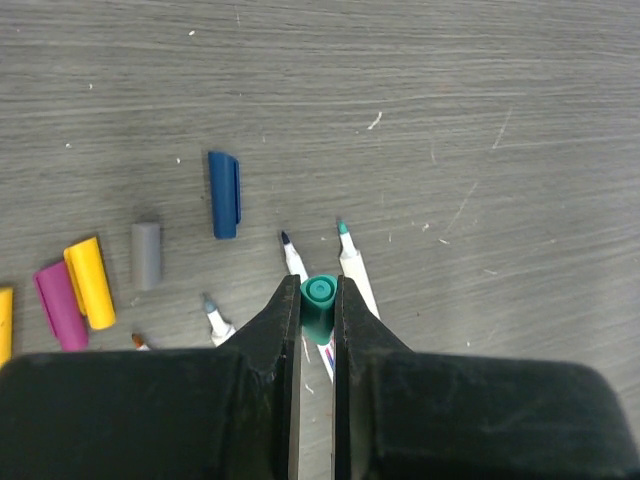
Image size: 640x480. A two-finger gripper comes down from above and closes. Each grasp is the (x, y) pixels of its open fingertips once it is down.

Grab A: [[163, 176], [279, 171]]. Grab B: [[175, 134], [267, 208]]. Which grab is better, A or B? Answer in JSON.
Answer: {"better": "A", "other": "slips"}

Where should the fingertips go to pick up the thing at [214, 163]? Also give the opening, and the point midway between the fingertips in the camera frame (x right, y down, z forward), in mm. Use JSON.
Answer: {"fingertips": [[187, 196], [260, 193]], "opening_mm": 35, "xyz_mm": [-47, -23, 195]}

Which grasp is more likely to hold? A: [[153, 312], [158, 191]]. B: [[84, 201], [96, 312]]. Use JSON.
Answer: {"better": "A", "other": "misses"}

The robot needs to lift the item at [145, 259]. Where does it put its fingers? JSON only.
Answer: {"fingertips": [[145, 305], [146, 197]]}

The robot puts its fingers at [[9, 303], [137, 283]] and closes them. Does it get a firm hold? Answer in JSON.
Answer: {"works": false, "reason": "blocked"}

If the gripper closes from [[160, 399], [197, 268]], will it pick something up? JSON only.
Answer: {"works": false, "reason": "misses"}

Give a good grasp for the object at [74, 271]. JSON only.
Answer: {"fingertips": [[67, 371], [85, 200]]}

